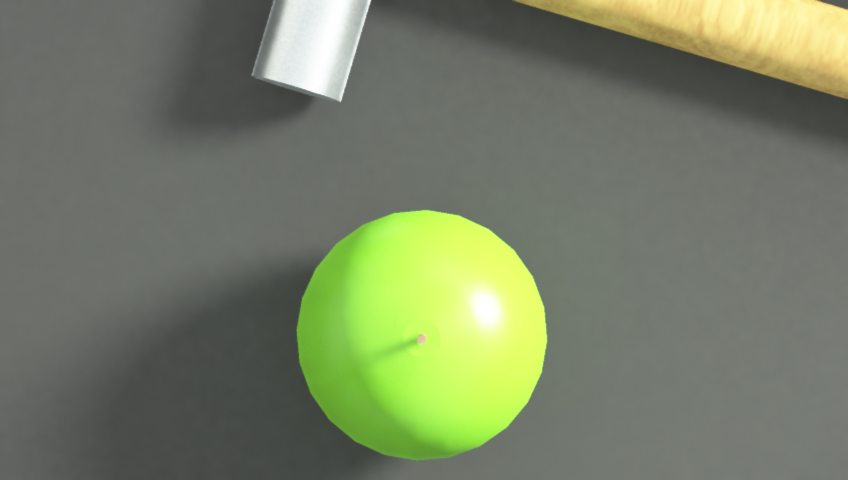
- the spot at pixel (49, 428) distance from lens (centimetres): 77
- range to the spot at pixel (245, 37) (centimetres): 77
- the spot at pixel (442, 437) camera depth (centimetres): 72
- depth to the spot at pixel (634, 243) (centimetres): 77
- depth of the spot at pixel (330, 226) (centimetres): 77
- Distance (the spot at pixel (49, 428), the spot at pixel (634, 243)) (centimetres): 18
